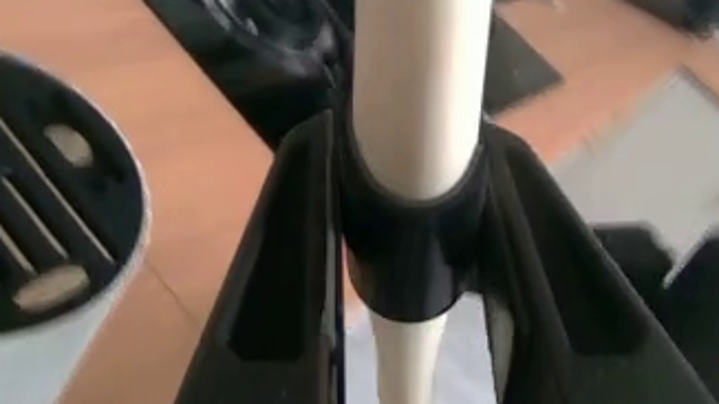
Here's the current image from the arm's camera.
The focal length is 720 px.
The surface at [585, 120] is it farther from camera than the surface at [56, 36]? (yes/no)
Yes

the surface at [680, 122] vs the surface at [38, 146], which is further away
The surface at [680, 122]

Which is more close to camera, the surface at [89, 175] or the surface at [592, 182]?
The surface at [89, 175]

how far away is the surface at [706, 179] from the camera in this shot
About 1.514 metres

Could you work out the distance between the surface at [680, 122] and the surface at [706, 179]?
About 0.134 metres

